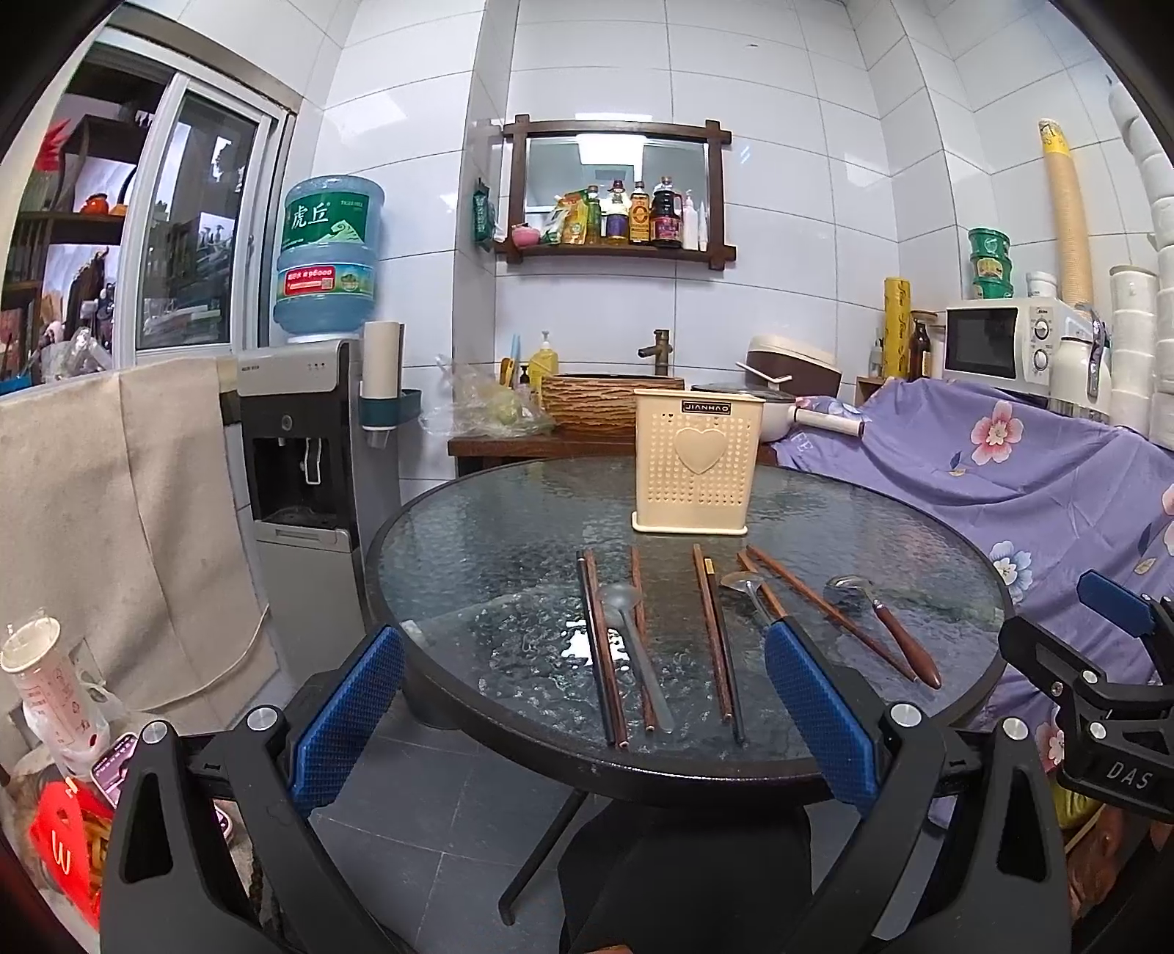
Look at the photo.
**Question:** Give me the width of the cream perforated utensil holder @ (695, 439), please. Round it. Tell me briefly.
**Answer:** I'd say 13 cm.

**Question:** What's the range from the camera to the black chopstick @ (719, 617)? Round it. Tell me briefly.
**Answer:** It's roughly 32 cm from the lens.

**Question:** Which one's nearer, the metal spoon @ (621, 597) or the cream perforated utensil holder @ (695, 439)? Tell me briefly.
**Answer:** The metal spoon is closer.

